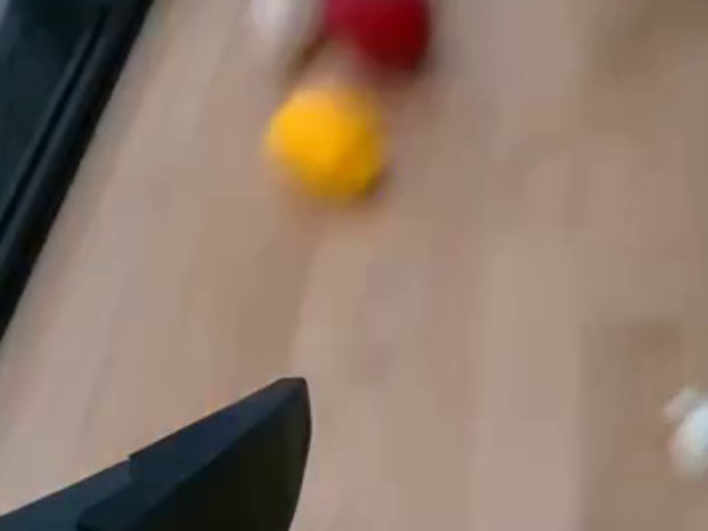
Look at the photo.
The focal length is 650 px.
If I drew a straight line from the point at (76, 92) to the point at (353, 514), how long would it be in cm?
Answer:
31.2 cm
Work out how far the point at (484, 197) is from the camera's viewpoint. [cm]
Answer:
35.1 cm
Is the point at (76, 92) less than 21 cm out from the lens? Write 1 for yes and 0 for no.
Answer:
0
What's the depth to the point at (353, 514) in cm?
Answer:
28.1 cm
